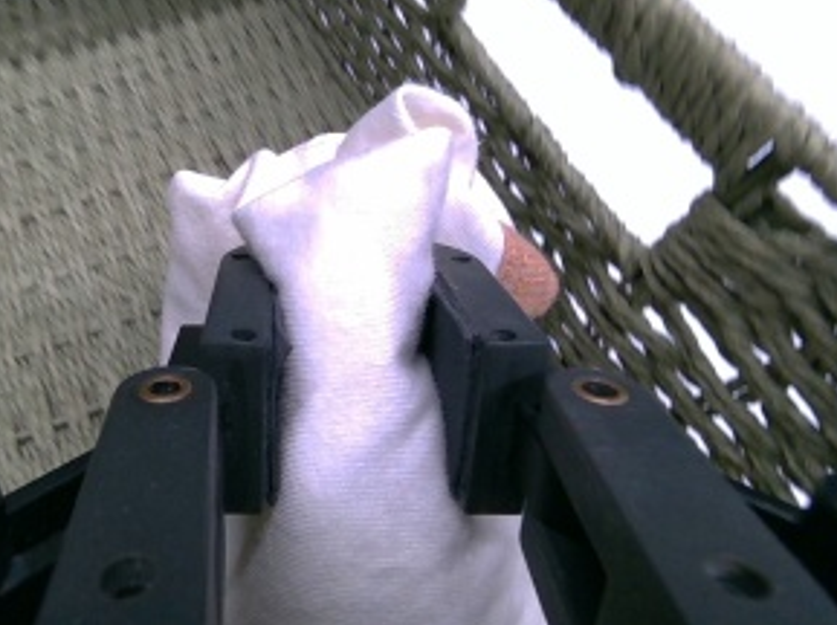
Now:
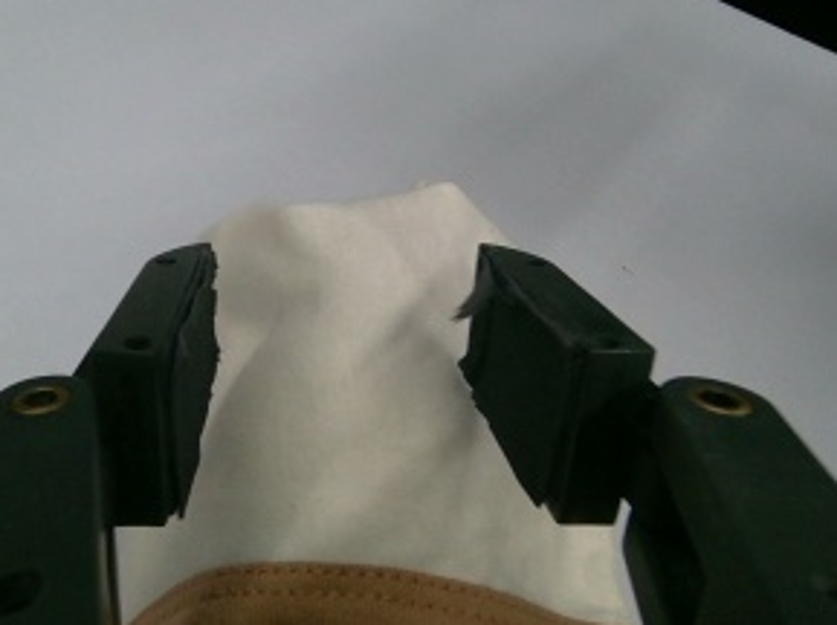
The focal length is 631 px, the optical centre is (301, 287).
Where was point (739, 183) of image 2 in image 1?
out of view
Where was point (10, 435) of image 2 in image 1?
on the gripper
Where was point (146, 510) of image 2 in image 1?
on the gripper
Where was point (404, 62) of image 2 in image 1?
out of view
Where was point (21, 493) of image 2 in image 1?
on the gripper
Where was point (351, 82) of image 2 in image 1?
out of view
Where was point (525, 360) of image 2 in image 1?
on the gripper
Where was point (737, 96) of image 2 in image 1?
out of view
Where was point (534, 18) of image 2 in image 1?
out of view
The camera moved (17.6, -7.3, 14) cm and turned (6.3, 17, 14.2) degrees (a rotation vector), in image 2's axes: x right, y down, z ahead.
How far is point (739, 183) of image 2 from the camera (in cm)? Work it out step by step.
In image 1: out of view, so can't triangulate
Estimated depth ≈ 27.6 cm
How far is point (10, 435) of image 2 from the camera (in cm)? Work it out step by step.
In image 1: it moves with the camera, so can't triangulate
Estimated depth ≈ 6.5 cm
